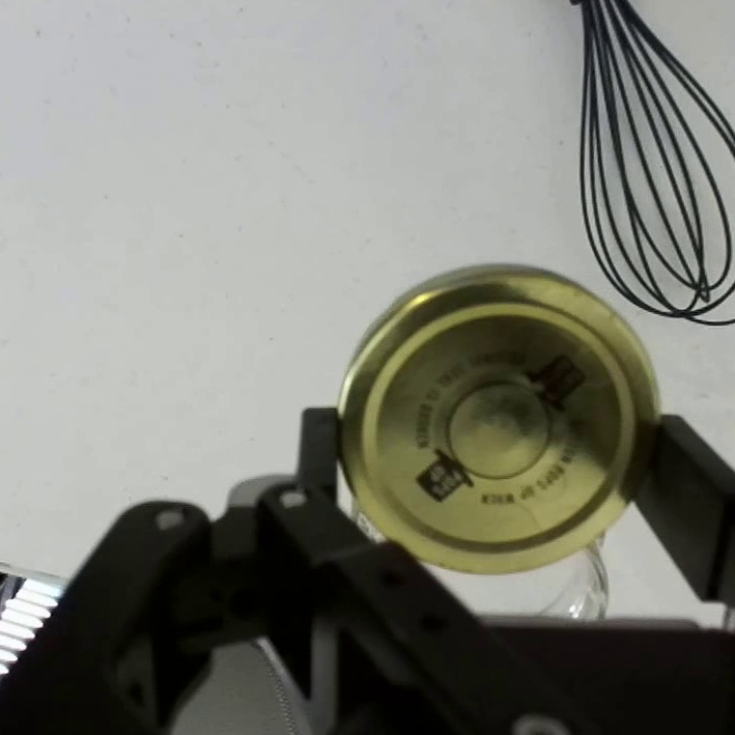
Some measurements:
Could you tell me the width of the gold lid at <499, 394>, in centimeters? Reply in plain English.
The physical width of the gold lid at <499, 394> comes out to 6.5 centimetres.
